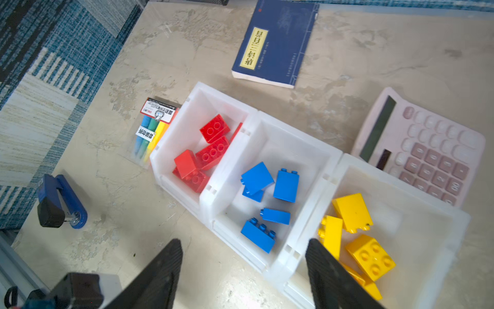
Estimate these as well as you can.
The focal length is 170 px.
Question: Robot, how far are your fingertips from the yellow lego at column 350, row 207?
A) 98 mm B) 385 mm C) 195 mm
Answer: C

Question: Robot, how far are your fingertips from the blue stapler?
A) 437 mm B) 857 mm
Answer: A

Question: Robot, how far are your fingertips from the red lego at column 217, row 128?
A) 257 mm B) 528 mm
Answer: A

Question: Robot, how far are your fingertips from the pink calculator?
A) 281 mm B) 63 mm C) 133 mm D) 596 mm
Answer: A

